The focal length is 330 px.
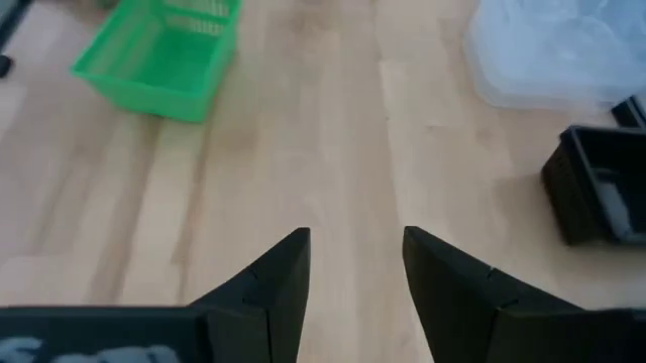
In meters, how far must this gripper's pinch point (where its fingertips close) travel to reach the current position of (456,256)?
0.036

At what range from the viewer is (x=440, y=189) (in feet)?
1.079

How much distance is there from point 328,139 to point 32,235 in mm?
267

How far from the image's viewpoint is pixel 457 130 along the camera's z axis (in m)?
0.369

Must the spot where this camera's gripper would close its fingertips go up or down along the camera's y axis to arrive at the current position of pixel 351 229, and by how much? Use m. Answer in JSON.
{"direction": "down", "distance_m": 0.022}

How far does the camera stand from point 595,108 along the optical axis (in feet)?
1.293

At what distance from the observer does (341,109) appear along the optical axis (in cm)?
36.3

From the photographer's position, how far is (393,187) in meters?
0.324

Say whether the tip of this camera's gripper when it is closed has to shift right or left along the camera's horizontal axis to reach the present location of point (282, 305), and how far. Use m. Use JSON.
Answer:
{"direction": "left", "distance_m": 0.019}

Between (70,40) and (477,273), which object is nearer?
(477,273)

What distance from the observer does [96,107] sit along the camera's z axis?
12.87 inches

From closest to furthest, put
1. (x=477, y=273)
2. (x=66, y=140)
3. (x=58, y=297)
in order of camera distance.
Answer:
(x=477, y=273)
(x=58, y=297)
(x=66, y=140)

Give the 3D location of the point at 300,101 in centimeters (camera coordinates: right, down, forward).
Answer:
(-2.7, -9.2, 36.2)

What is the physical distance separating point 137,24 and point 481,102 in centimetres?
39.6

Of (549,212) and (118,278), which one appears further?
(549,212)

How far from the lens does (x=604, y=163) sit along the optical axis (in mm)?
340

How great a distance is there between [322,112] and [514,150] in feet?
0.715

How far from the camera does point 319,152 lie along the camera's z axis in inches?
13.08

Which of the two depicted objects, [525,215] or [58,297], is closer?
[58,297]

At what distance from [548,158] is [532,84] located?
85mm

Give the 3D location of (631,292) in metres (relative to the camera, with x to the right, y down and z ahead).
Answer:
(0.282, 0.100, 0.300)

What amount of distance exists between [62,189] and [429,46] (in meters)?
0.438

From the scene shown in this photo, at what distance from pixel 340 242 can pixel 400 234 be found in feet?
0.185

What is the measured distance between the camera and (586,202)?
0.278 meters

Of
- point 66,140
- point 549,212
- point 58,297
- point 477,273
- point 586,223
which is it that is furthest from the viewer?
point 549,212

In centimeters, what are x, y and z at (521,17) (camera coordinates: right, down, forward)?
(19.4, -16.4, 32.0)

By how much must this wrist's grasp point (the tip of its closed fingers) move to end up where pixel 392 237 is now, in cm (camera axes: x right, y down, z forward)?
(5.1, 3.0, 18.9)
